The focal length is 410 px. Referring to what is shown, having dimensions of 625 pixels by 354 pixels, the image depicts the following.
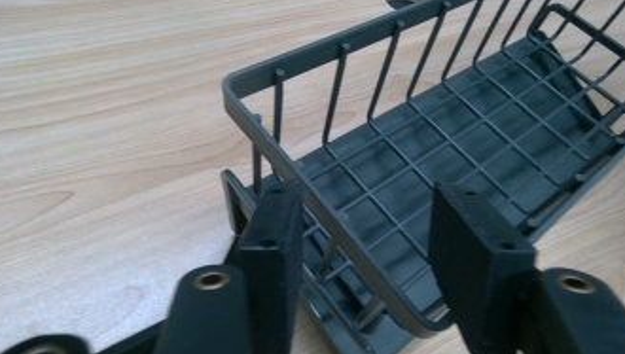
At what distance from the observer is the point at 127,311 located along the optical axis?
7.14 inches

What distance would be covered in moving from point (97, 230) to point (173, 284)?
0.156 feet

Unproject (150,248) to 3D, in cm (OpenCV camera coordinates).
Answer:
(-7.7, 3.5, 19.8)

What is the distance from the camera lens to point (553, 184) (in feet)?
0.74

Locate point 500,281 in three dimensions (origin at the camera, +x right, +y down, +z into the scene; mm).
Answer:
(33, 18, 70)

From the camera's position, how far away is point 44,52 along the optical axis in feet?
0.85

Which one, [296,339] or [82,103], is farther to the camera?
[82,103]

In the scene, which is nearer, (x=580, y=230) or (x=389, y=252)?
(x=389, y=252)

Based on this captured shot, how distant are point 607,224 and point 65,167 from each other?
30.7 cm

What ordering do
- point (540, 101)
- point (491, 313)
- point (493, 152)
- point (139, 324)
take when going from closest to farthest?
1. point (491, 313)
2. point (139, 324)
3. point (493, 152)
4. point (540, 101)

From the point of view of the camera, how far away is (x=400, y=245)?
0.616 feet

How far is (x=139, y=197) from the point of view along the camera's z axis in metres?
0.21

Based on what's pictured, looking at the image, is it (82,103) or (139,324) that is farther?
(82,103)

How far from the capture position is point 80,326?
6.92 inches

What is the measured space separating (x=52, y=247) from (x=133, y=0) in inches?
7.39

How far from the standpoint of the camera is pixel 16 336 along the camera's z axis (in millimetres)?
171

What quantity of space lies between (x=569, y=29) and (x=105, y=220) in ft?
1.25

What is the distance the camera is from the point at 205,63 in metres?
0.27

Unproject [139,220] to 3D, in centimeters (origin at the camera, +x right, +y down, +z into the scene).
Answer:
(-8.6, 2.2, 20.6)

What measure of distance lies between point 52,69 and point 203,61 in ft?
0.29

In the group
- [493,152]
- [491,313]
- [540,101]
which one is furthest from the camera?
[540,101]

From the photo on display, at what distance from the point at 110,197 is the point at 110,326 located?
65 mm

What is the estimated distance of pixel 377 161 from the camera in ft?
0.68
